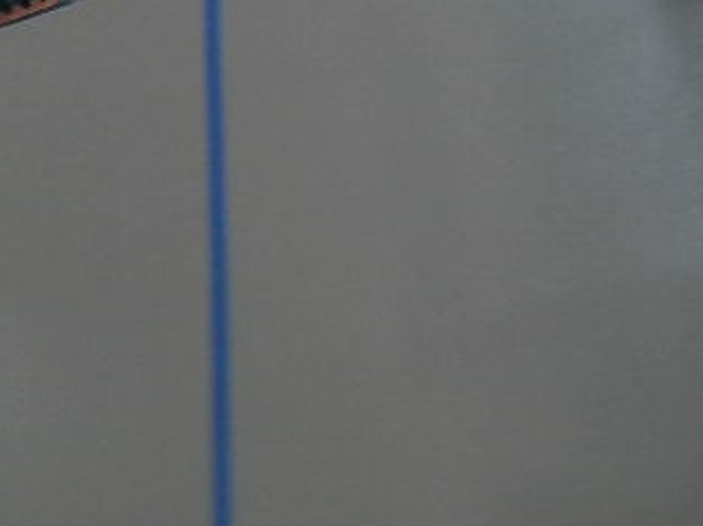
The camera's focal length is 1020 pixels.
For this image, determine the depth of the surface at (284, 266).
Around 15.6in.
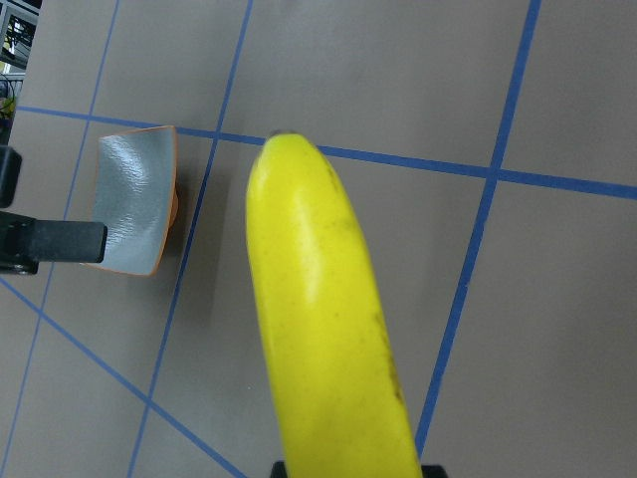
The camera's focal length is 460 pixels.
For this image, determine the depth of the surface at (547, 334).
Around 14.7in.
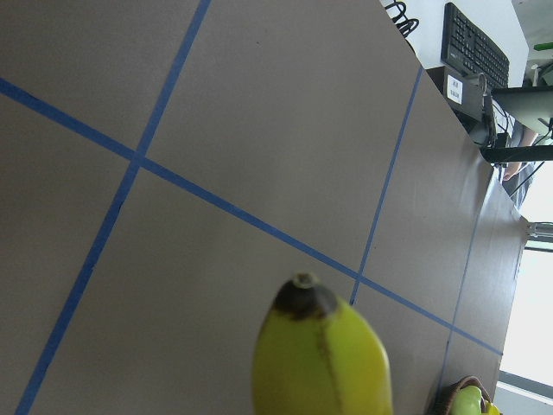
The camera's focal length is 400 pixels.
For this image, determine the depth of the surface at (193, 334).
Around 16.6in.
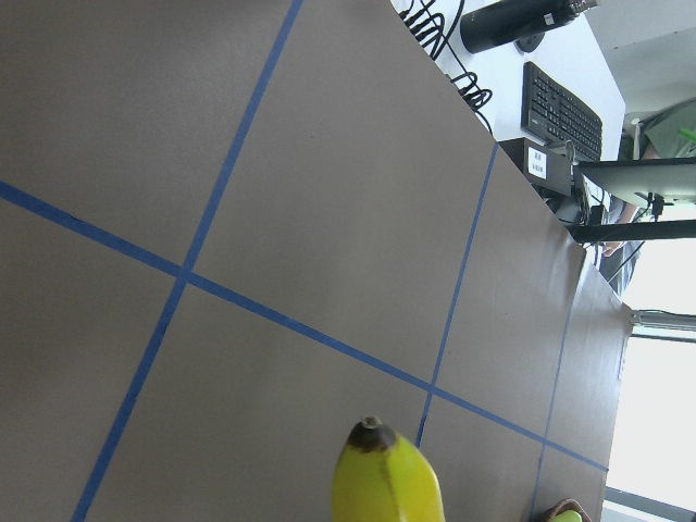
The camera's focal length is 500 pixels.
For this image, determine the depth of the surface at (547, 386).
Around 37.2in.
